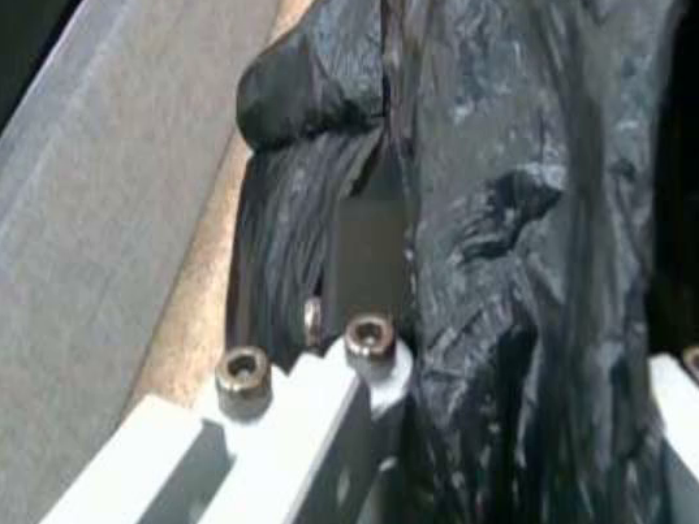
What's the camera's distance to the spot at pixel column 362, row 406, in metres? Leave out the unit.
0.093

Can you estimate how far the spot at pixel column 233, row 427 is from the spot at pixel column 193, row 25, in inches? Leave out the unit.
21.5

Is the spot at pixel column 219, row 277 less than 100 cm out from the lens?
yes

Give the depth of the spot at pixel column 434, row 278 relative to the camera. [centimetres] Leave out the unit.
9.4

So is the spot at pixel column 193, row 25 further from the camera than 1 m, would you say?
no

